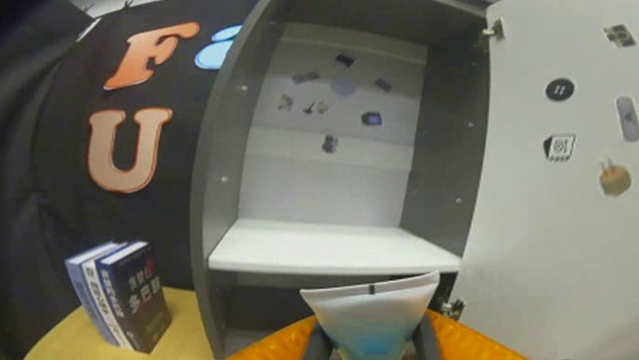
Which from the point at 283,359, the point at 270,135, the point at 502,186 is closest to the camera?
the point at 283,359

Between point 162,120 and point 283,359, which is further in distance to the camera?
point 162,120

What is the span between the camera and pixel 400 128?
28.22 inches

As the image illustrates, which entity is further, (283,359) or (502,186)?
(502,186)

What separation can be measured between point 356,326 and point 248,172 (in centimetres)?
60.9

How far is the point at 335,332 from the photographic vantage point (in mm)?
115

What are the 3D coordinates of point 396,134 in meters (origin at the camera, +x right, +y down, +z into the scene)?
(0.183, -0.131, 0.717)

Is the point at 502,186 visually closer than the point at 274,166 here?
Yes

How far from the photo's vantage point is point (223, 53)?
2.574 ft

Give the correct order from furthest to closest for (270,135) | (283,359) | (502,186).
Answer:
(270,135) → (502,186) → (283,359)

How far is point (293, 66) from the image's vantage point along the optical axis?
2.241 ft

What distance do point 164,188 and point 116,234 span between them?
0.834ft

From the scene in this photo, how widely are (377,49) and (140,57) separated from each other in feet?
2.348

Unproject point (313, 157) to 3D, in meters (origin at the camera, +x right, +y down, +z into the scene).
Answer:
(-0.016, -0.060, 0.701)

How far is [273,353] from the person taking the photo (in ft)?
0.329

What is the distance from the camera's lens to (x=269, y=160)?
69.0 cm

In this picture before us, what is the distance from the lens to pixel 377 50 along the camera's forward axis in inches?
27.45

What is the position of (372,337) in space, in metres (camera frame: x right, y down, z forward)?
(0.020, 0.076, 0.111)

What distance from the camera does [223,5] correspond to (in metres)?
0.782

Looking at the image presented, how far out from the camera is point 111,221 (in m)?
0.785

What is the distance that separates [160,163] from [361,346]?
832 mm

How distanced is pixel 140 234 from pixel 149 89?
484mm

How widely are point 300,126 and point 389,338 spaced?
0.628 meters
